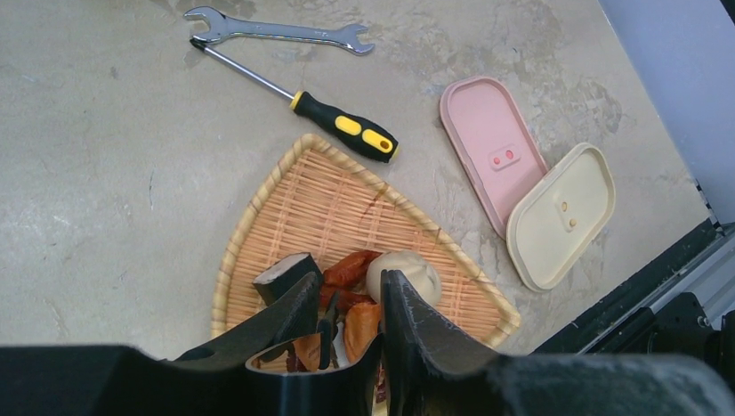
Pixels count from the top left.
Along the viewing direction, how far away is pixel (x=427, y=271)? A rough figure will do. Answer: 0.28 metres
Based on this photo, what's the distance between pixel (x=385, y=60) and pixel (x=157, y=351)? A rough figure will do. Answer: 0.33 metres
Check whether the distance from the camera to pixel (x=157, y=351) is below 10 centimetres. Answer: No
